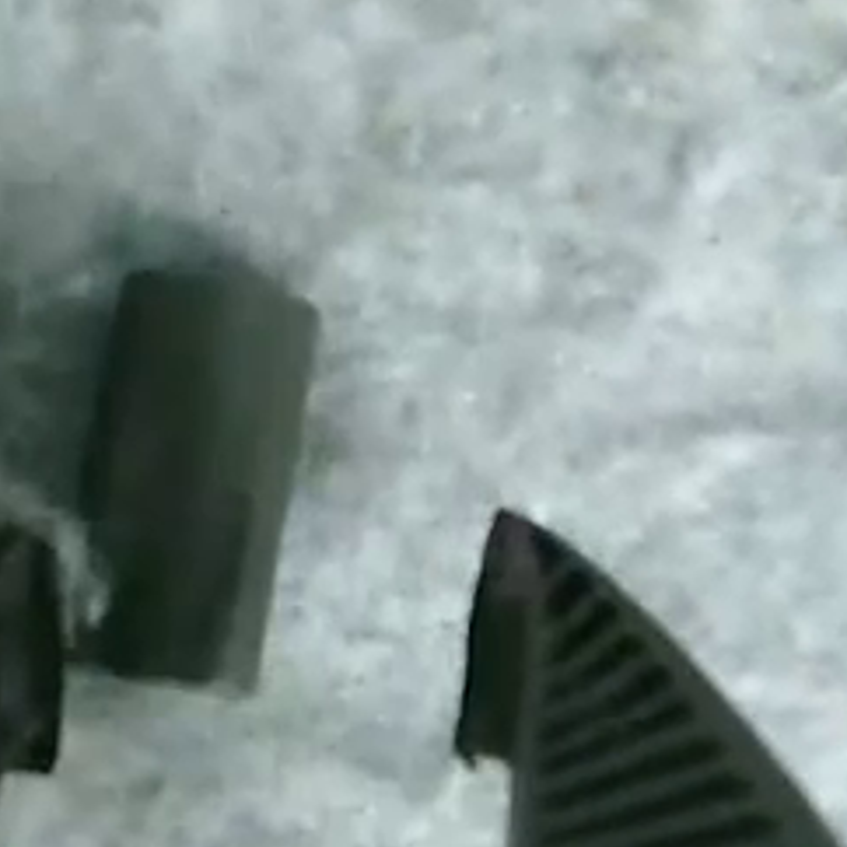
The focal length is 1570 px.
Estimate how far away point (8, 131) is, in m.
0.14
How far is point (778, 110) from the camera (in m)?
0.16
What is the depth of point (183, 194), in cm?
14.5
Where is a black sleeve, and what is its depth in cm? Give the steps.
Location: (201, 467)
Edges: (151, 682), (226, 258)
Apparent span = √((226 - 151)² + (682 - 258)²) = 431 px
Actual span ≈ 3.5 cm
Depth = focal length × actual span / apparent span = 1570 × 3.5 / 431 = 12.7 cm
